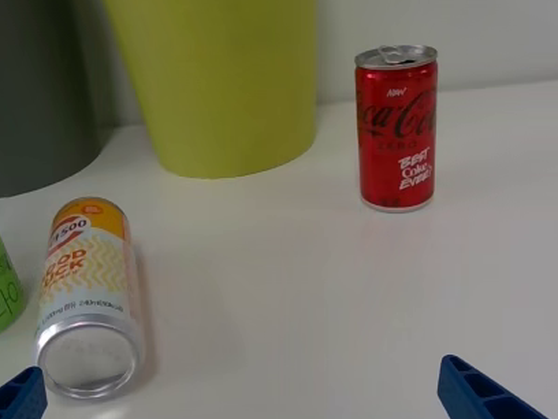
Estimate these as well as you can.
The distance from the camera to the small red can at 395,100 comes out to 33.5cm.
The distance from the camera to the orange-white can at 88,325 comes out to 23.9cm.
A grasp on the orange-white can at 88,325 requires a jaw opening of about 4.9cm.
